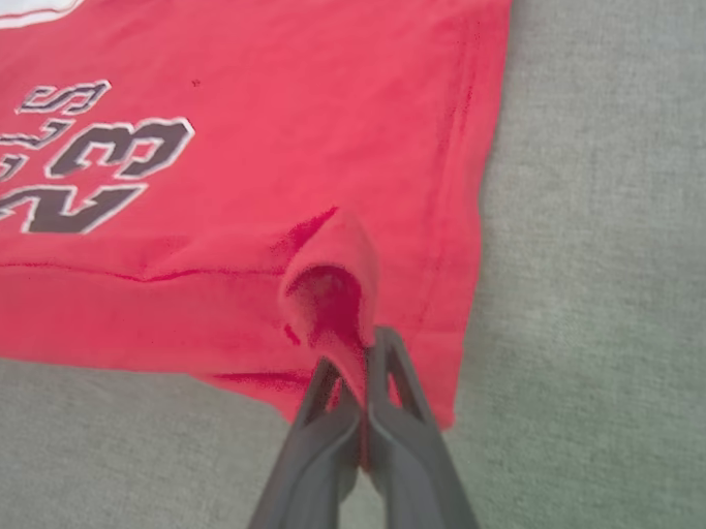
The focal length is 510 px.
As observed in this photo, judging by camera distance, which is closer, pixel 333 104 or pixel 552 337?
pixel 552 337

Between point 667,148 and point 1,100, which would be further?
point 1,100

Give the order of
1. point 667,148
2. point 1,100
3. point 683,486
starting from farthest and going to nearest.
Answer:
point 1,100
point 667,148
point 683,486

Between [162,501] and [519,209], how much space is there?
171mm

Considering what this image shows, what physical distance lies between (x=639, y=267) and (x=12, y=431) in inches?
10.27

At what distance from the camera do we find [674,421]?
14.6 cm

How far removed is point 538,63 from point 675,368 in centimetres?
13.9

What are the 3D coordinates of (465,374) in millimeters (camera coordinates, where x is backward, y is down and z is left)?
(-169, 37, -37)

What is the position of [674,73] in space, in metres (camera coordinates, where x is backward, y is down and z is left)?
(-0.199, -0.077, -0.130)

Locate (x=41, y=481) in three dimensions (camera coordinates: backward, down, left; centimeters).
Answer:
(-20.7, 9.0, 12.9)

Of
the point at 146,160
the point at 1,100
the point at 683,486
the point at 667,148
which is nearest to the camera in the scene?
the point at 683,486

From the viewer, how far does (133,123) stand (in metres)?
0.255

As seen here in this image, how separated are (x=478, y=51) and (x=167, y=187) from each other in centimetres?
14.4

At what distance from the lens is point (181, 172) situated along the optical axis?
0.220 meters

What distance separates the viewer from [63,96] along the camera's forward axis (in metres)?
0.292

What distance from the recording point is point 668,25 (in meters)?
0.213

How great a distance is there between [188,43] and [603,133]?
222mm

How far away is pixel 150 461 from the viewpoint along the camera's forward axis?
0.635 ft

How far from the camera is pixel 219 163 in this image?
0.218 metres

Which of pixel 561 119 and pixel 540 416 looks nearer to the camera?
pixel 540 416

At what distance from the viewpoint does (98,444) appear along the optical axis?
7.99 inches

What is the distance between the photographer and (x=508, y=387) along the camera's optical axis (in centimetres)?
16.3

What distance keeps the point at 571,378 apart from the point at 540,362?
10mm
